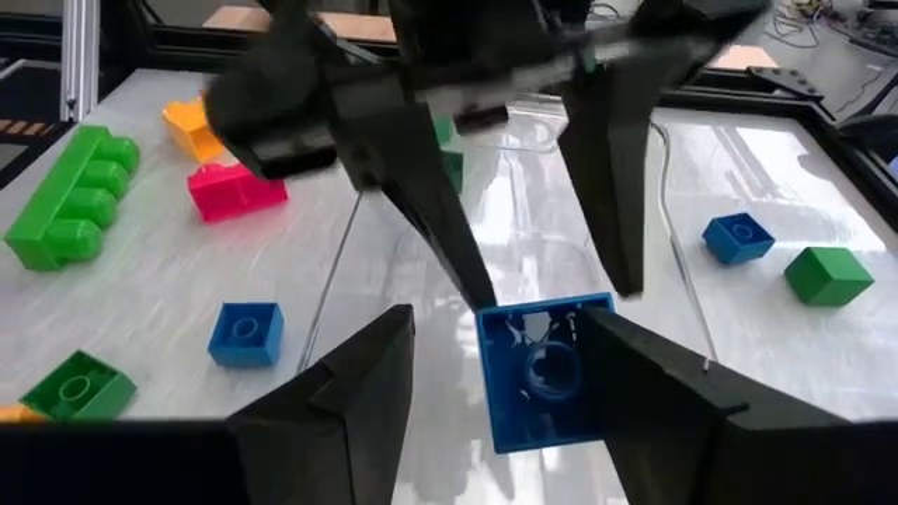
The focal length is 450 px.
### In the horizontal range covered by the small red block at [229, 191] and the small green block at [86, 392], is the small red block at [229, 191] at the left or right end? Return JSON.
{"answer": "right"}

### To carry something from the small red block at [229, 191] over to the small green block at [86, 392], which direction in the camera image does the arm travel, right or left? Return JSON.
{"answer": "left"}

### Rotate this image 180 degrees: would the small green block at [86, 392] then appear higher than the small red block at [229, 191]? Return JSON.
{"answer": "yes"}

